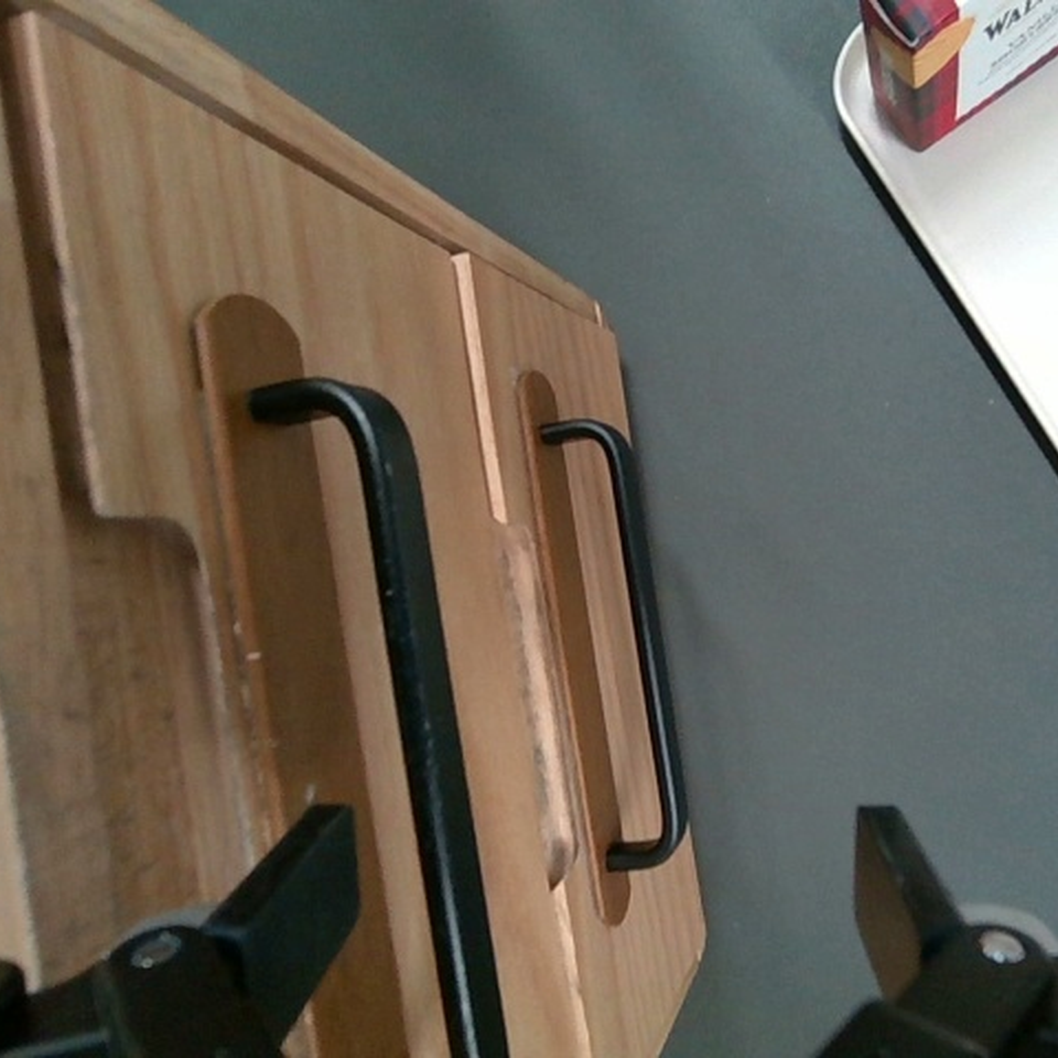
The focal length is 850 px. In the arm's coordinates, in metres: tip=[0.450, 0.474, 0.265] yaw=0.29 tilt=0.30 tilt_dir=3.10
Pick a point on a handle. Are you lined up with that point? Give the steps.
Handle: pixel (627, 854)
Going straight down, the gripper lands at: (795, 616)
Offset right in the image ≈ -0.045 m
Offset up in the image ≈ -0.072 m
Image right, in the arm's axes = (cos(yaw), sin(yaw)) = (cos(0.29), sin(0.29)) = (0.958, 0.286)
Image up, in the arm's axes = (-sin(yaw), cos(yaw)) = (-0.286, 0.958)
Move = offset right * image right + offset up * image up = -0.045 * (0.958, 0.286) + (-0.072) * (-0.286, 0.958) = (-0.023, -0.082) m
New position = tip + move = (0.450, 0.474) + (-0.023, -0.082) = (0.427, 0.392) m
Distance to move = sqrt((-0.023)^2 + (-0.082)^2) = 0.085 m
Lined up (within 0.02 m)? 0.085 >= 0.02, so no
